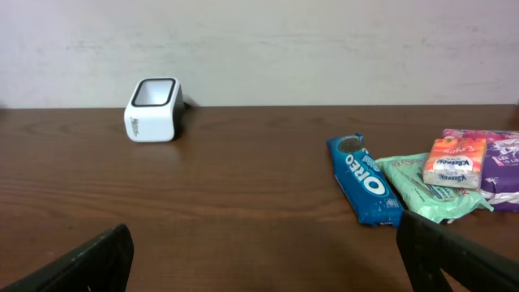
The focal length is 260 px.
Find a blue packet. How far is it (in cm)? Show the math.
Pixel: (359, 177)
Edges: (344, 193), (381, 172)
Size in pixels = √((381 - 344)² + (193 - 172)²) = 43 px
True size ≈ 5.3 cm
Distance = focal length · true size / size in pixels = 260 · 5.3 / 43 = 32.0 cm
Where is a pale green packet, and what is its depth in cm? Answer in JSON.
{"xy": [440, 203], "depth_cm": 29.1}
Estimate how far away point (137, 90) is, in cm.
50.2
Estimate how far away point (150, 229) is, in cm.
31.3
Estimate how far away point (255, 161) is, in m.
0.43
